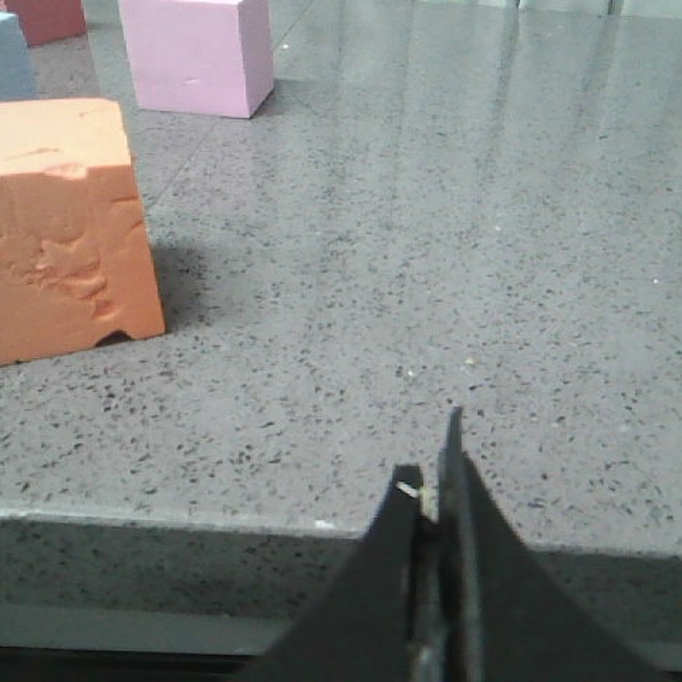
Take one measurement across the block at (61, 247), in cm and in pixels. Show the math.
Actual size ≈ 8.2 cm
Edges: (53, 99), (68, 352)
Apparent size = sqrt((68 - 53)^2 + (352 - 99)^2) = 253 px
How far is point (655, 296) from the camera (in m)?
0.267
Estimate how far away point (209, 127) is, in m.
0.380
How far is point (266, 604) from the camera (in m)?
0.181
